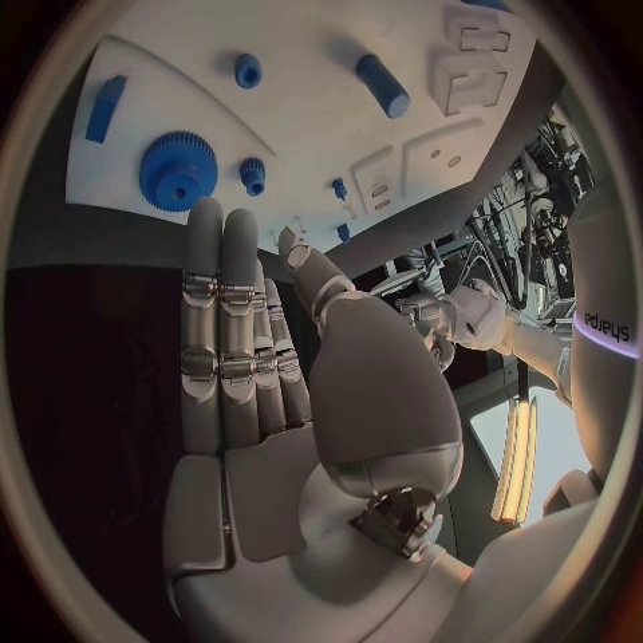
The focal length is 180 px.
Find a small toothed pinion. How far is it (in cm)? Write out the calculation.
Pixel: (251, 173)
Opposite edges: (253, 158), (253, 194)
Size in pixels = 194 − 158 = 36 px
Real size ≈ 2.6 cm
Distance = focal length × real size ÷ size in pixels = 180 × 2.6 ÷ 36 = 13.0 cm
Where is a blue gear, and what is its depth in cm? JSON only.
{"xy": [177, 170], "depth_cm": 7.9}
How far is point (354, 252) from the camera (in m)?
0.438
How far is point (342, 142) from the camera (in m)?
0.133
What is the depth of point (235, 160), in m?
0.115
